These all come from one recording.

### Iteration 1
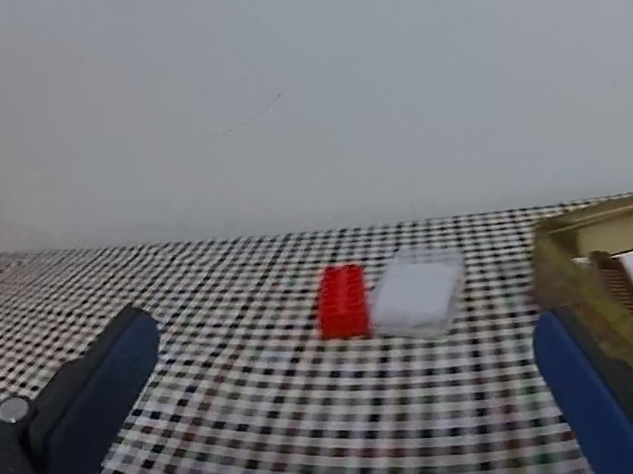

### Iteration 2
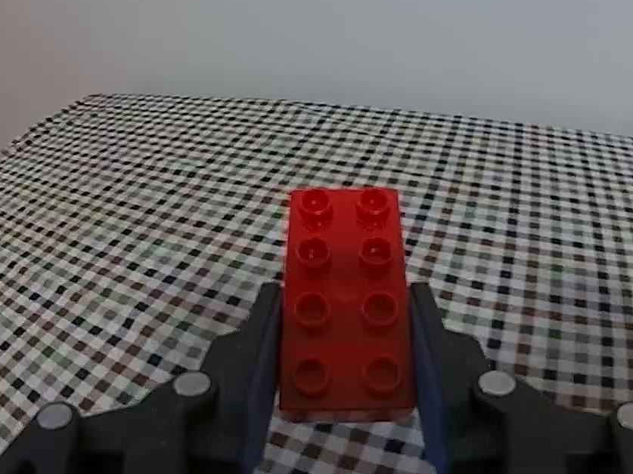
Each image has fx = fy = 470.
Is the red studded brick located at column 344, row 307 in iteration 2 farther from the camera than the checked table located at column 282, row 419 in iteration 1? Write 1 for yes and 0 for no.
0
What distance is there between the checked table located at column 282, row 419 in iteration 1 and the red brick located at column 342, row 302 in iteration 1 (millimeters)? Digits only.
94
